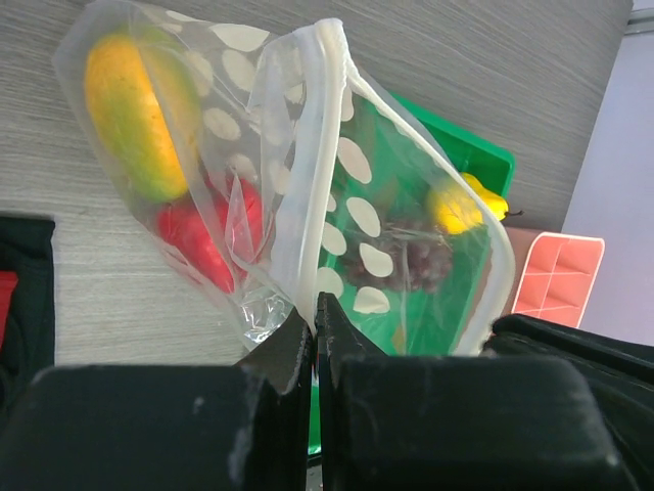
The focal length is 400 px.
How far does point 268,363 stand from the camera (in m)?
0.08

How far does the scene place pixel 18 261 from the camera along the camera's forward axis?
268 mm

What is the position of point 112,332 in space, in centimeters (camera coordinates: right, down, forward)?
(-18.2, 7.2, 33.6)

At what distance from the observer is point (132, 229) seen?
1.059 ft

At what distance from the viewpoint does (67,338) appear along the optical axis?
12.51 inches

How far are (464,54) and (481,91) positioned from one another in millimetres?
57

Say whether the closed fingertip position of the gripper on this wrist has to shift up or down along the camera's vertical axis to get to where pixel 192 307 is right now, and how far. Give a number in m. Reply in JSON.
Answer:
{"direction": "down", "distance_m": 0.037}

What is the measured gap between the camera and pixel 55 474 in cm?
2.8

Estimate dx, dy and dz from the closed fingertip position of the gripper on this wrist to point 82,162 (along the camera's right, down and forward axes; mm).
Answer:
(-177, -81, 142)

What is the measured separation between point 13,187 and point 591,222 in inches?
32.86

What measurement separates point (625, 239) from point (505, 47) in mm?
414

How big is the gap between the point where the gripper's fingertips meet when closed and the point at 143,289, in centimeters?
24.7

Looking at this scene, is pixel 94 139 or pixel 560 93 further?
pixel 560 93

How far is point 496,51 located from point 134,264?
488mm

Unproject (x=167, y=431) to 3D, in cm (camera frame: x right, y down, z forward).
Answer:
(-1.2, 1.4, 3.0)

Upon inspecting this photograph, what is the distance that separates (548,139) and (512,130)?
10.1cm

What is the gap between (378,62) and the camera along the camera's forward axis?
41.1 centimetres

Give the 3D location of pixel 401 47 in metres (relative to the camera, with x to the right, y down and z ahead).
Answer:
(0.077, -0.211, 0.421)

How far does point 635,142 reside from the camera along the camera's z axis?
0.68 m

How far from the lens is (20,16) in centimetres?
25.2

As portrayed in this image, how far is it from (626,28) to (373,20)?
54.6 centimetres

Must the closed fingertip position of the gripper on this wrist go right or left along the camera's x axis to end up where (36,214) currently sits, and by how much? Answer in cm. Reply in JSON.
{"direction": "left", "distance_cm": 20.5}

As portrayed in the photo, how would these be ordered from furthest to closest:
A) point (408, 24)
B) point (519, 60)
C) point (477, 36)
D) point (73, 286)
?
point (519, 60) > point (477, 36) > point (408, 24) > point (73, 286)

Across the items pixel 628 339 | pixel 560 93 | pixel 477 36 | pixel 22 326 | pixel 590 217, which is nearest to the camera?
pixel 22 326

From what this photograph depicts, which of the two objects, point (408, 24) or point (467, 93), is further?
point (467, 93)

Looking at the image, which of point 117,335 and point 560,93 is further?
point 560,93

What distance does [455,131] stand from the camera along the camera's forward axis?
41.4 cm
